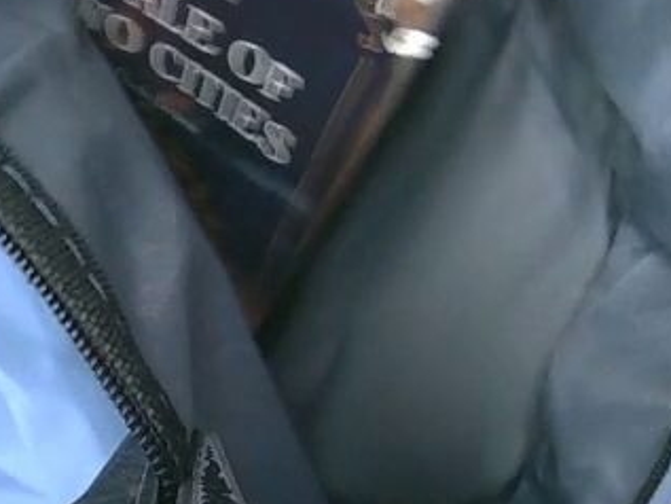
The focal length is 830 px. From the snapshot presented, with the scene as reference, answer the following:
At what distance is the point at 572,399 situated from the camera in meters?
0.28

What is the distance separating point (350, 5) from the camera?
22.0cm

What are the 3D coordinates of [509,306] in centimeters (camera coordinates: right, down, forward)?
(6.0, 2.0, 30.2)

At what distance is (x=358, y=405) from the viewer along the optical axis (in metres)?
0.30

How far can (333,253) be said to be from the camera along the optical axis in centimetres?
31.2

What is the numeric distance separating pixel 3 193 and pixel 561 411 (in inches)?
8.50

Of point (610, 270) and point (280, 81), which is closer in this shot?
point (280, 81)

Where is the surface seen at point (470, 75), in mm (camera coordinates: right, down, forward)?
(48, -64, 314)

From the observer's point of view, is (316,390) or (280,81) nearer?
(280,81)

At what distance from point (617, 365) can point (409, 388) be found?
7.0 centimetres

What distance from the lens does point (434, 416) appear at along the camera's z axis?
300 mm

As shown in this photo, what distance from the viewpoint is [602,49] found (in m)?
0.28

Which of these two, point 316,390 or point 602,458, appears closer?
point 602,458

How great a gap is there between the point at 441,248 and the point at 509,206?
2.8 cm

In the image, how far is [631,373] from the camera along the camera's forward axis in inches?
10.70

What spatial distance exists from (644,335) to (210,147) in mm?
149

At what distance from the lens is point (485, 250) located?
30.6 centimetres

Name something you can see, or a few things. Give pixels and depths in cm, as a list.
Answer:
- dark paperback (242,75): 24.0 cm
